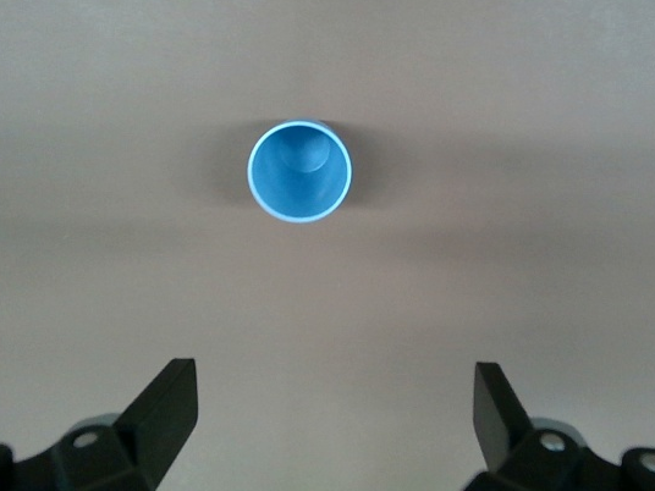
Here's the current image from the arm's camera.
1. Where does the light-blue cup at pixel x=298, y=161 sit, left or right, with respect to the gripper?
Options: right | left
left
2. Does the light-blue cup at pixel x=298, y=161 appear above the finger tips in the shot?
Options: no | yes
yes
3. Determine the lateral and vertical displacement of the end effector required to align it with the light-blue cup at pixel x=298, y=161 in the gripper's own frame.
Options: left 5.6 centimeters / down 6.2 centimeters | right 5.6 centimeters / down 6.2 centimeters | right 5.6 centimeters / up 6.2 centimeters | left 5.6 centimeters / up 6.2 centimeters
left 5.6 centimeters / up 6.2 centimeters
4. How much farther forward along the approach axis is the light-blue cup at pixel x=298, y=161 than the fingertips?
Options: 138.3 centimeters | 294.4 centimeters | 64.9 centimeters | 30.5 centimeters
30.5 centimeters
